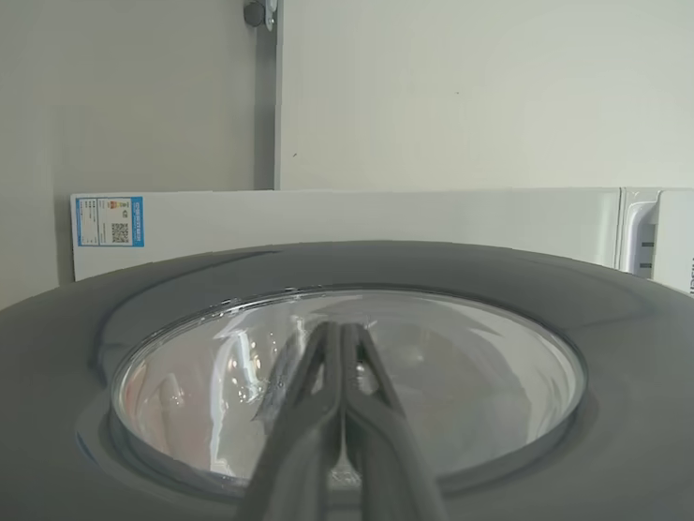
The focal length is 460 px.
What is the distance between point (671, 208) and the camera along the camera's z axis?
0.454m

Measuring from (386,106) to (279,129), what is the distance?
247mm

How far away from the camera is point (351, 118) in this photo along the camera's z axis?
101.9cm

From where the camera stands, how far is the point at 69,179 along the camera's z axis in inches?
24.86

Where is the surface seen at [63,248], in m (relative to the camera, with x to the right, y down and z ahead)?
(-0.388, -0.016, 0.616)

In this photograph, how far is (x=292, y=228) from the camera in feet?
1.781

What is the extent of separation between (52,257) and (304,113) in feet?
2.037

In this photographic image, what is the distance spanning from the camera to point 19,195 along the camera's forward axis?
1.861 feet

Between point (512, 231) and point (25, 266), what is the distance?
1.945ft

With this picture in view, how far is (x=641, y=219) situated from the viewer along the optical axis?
465 millimetres

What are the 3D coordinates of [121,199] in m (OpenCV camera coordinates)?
(-0.292, -0.079, 0.591)

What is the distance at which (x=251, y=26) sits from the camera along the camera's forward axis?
1.224 m

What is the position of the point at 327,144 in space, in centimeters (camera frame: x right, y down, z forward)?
(-4.0, -25.5, 103.2)

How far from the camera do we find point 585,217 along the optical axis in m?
0.478

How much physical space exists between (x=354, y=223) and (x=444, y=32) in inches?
25.52

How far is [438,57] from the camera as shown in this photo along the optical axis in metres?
0.977
